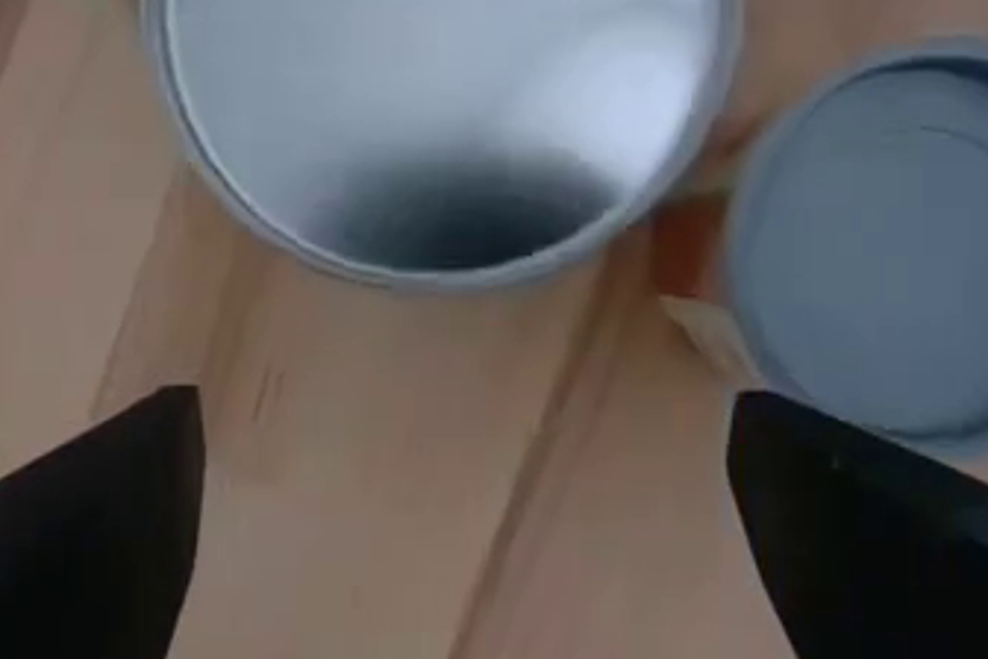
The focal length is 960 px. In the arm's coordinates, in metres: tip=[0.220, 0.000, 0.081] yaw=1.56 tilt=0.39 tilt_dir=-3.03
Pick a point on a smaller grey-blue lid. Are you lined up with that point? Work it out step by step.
Smaller grey-blue lid: pixel (939, 239)
Where the gripper would land: (471, 385)
Gap right in the picture ≈ 0.070 m
Gap up in the picture ≈ 0.026 m
Picture right, in the arm's axes = (cos(yaw), sin(yaw)) = (cos(1.56), sin(1.56)) = (0.011, 1.000)
Picture up, in the arm's axes = (-sin(yaw), cos(yaw)) = (-1.000, 0.011)
Move = gap right × picture right + gap up × picture up = 0.070 × (0.011, 1.000) + 0.026 × (-1.000, 0.011) = (-0.025, 0.070) m
Goal = tip + move = (0.220, 0.000) + (-0.025, 0.070) = (0.195, 0.070) m
Length of the move = √((-0.025)² + 0.070²) = 0.074 m
Lined up (within 0.02 m)? 0.074 ≥ 0.02, so no
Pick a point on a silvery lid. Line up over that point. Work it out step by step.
Silvery lid: pixel (445, 4)
Where the gripper would land: (471, 385)
Gap right in the picture ≈ -0.005 m
Gap up in the picture ≈ 0.057 m
Picture right, in the arm's axes = (cos(yaw), sin(yaw)) = (cos(1.56), sin(1.56)) = (0.011, 1.000)
Picture up, in the arm's axes = (-sin(yaw), cos(yaw)) = (-1.000, 0.011)
Move = gap right × picture right + gap up × picture up = -0.005 × (0.011, 1.000) + 0.057 × (-1.000, 0.011) = (-0.057, -0.004) m
Goal = tip + move = (0.220, 0.000) + (-0.057, -0.004) = (0.163, -0.004) m
Length of the move = √((-0.057)² + (-0.004)²) = 0.057 m
Lined up before the move (within 0.02 m)? 0.057 ≥ 0.02, so no
